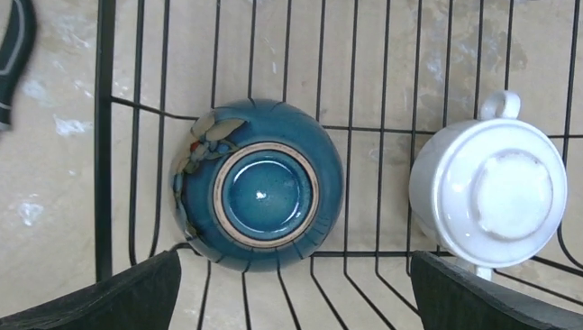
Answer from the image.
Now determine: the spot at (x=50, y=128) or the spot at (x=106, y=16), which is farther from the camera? spot at (x=50, y=128)
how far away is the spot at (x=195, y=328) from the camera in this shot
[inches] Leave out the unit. 12.4
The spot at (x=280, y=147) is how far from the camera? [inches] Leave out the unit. 8.8
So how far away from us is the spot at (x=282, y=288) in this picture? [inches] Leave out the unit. 12.7
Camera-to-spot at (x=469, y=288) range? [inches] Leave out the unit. 3.8
